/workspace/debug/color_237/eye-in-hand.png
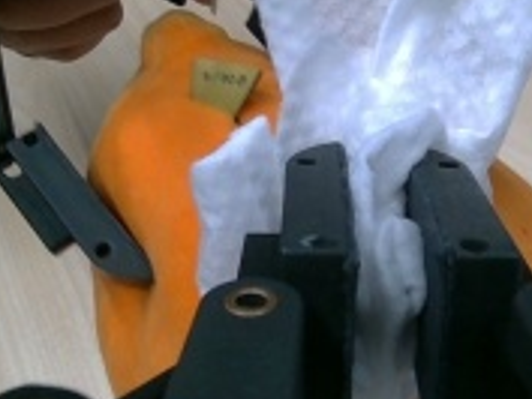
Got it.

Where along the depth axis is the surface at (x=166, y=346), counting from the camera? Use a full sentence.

Looking through the camera, the surface at (x=166, y=346) is about 11.3 cm away.

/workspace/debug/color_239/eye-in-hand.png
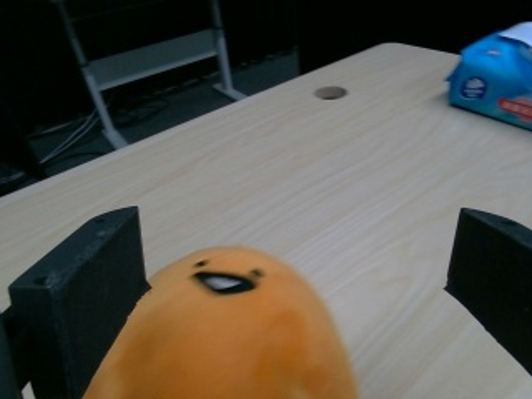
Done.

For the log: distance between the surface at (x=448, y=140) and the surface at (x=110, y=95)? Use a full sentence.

The distance separating the surface at (x=448, y=140) and the surface at (x=110, y=95) is roughly 218.8 cm.

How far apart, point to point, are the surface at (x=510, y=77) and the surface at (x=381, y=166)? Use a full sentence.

distance from the surface at (x=510, y=77) to the surface at (x=381, y=166) is roughly 18.1 cm

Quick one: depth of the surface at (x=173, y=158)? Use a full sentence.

The surface at (x=173, y=158) has a depth from the camera of 43.5 cm.

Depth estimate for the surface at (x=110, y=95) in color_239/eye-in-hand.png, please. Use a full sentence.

Along the camera's viewing axis, the surface at (x=110, y=95) in color_239/eye-in-hand.png is 218.1 cm out.

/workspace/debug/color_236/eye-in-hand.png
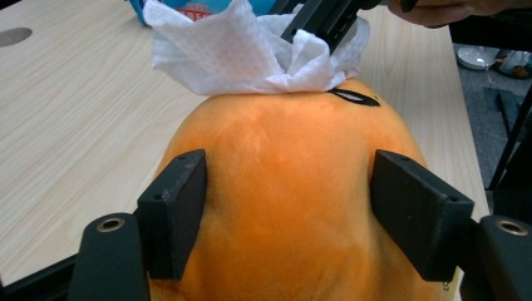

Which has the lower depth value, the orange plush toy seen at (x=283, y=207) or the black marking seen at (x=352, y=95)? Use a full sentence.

Between the orange plush toy seen at (x=283, y=207) and the black marking seen at (x=352, y=95), the one closer to the camera is the orange plush toy.

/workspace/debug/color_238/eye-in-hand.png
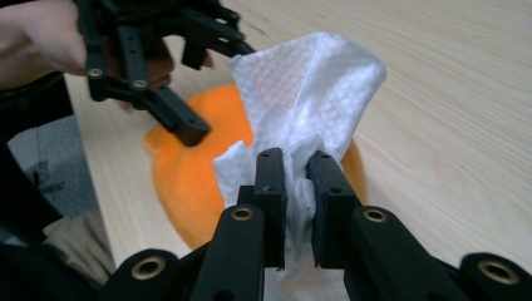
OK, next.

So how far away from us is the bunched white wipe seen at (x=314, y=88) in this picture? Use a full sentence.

The image puts the bunched white wipe seen at (x=314, y=88) at a depth of 11.3 cm.

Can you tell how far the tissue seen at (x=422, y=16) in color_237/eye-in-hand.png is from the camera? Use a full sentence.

The tissue seen at (x=422, y=16) in color_237/eye-in-hand.png sits 9.5 cm from the camera.

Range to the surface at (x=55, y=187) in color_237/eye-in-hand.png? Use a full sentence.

The depth of the surface at (x=55, y=187) in color_237/eye-in-hand.png is 13.7 cm.

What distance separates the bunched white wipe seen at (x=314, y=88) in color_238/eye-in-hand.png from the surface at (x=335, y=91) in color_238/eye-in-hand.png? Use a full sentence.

The direct distance between the bunched white wipe seen at (x=314, y=88) in color_238/eye-in-hand.png and the surface at (x=335, y=91) in color_238/eye-in-hand.png works out to 1.0 cm.

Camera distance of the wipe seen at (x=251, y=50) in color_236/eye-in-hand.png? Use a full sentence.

The distance between the lens and the wipe seen at (x=251, y=50) in color_236/eye-in-hand.png is 10.1 cm.

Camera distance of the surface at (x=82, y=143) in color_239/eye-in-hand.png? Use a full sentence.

The surface at (x=82, y=143) in color_239/eye-in-hand.png sits 201.5 cm from the camera.

